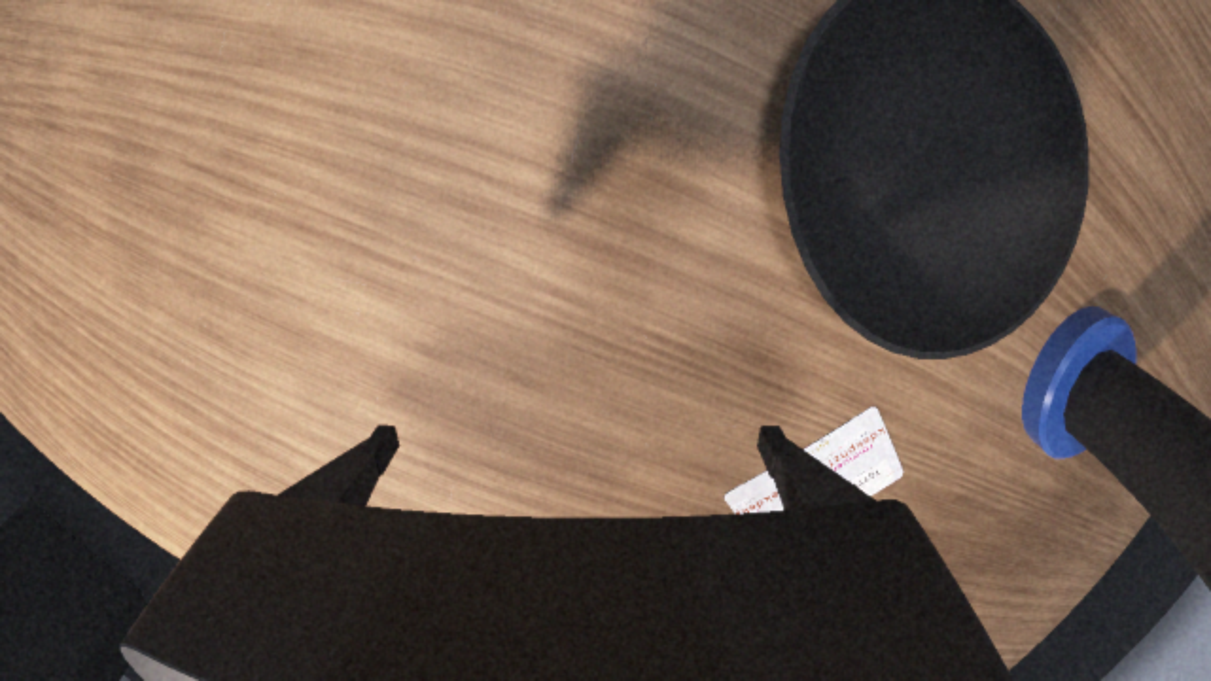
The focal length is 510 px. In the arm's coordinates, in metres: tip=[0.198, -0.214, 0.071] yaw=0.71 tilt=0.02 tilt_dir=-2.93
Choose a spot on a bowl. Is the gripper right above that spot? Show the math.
Bowl: at (933, 169)
Where the gripper would land: (587, 339)
Error right in the picture ≈ 0.142 m
Error up in the picture ≈ 0.077 m
Picture right, in the arm's axes = (cos(yaw), sin(yaw)) = (cos(0.71), sin(0.71)) = (0.758, 0.652)
Picture up, in the arm's axes = (-sin(yaw), cos(yaw)) = (-0.652, 0.758)
Move = error right × picture right + error up × picture up = 0.142 × (0.758, 0.652) + 0.077 × (-0.652, 0.758) = (0.057, 0.151) m
Goal = tip + move = (0.198, -0.214) + (0.057, 0.151) = (0.255, -0.063) m
Length of the move = √(0.057² + 0.151²) = 0.161 m
Lined up (within 0.02 m)? 0.161 ≥ 0.02, so no
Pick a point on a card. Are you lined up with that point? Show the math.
Card: at (842, 451)
Where the gripper would land: (587, 339)
Error right in the picture ≈ 0.121 m
Error up in the picture ≈ -0.058 m
Picture right, in the arm's axes = (cos(yaw), sin(yaw)) = (cos(0.71), sin(0.71)) = (0.758, 0.652)
Picture up, in the arm's axes = (-sin(yaw), cos(yaw)) = (-0.652, 0.758)
Move = error right × picture right + error up × picture up = 0.121 × (0.758, 0.652) + (-0.058) × (-0.652, 0.758) = (0.130, 0.035) m
Goal = tip + move = (0.198, -0.214) + (0.130, 0.035) = (0.328, -0.179) m
Length of the move = √(0.130² + 0.035²) = 0.135 m
Lined up (within 0.02 m)? 0.135 ≥ 0.02, so no
